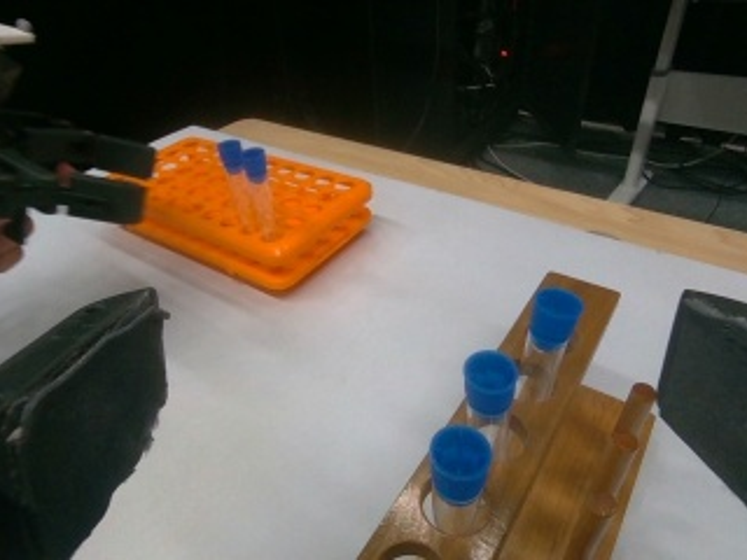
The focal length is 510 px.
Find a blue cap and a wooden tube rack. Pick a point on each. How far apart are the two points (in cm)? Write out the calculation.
Blue cap: at (461, 446), depth: about 13.9 cm
Wooden tube rack: at (547, 519), depth: about 22.6 cm
Gap across the image: about 8.4 cm
Depth gap = 22.6 - 13.9 = 8.7 cm
Straight-line distance = sqrt(gap across the image^2 + depth gap^2) = sqrt(8.4^2 + 8.7^2) = 12.1 cm
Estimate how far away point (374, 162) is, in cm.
61.4
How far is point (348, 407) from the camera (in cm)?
30.3
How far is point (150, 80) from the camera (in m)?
1.325
